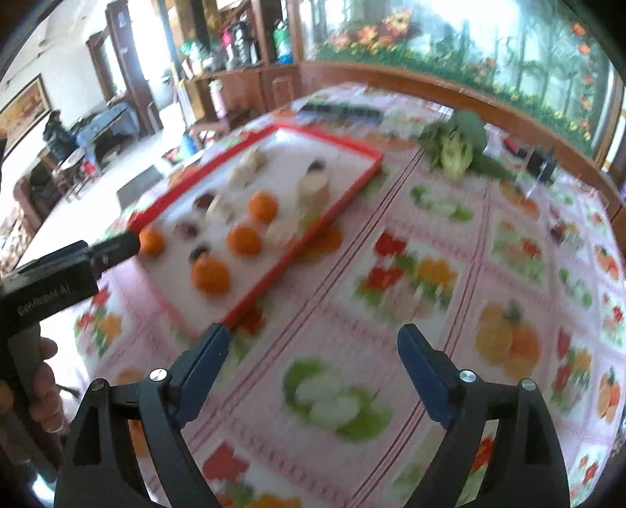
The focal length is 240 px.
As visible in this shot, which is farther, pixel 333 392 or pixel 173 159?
pixel 173 159

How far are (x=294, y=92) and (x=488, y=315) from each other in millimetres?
1520

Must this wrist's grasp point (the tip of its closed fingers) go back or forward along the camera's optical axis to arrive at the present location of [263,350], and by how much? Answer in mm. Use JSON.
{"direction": "forward", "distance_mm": 49}

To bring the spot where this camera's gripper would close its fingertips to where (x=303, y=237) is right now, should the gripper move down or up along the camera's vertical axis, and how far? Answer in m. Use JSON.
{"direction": "up", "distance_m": 0.056}

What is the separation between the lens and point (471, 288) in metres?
0.19

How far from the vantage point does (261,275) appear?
21.6 cm

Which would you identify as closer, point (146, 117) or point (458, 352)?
point (458, 352)

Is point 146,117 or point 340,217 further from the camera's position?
point 146,117

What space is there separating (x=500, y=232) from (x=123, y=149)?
4.20 m

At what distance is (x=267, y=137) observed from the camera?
1.160 feet

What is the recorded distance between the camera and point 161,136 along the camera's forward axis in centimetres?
241.1

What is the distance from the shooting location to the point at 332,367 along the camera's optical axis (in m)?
0.17

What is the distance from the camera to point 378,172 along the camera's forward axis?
0.30 meters

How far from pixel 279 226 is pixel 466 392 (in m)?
0.20

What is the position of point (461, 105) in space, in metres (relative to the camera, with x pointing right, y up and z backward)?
(0.708, 0.734, -0.793)

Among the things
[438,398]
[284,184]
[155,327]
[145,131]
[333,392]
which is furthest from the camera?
[145,131]

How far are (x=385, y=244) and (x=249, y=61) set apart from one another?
69.10 inches

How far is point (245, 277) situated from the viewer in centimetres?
21.6

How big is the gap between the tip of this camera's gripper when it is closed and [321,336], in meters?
0.06

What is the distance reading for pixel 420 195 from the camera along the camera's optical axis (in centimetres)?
26.4

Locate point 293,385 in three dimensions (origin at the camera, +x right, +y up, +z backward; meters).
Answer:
(-0.013, -0.092, -0.160)

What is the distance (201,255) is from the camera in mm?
216

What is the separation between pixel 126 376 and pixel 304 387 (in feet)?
0.56

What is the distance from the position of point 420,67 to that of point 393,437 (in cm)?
135.0

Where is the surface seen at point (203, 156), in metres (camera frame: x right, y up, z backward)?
(-0.182, 0.176, -0.351)

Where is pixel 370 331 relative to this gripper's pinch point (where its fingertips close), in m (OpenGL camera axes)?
(0.046, -0.019, -0.052)

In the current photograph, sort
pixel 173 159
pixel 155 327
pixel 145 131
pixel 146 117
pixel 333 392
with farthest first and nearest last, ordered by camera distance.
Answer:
1. pixel 145 131
2. pixel 146 117
3. pixel 173 159
4. pixel 155 327
5. pixel 333 392
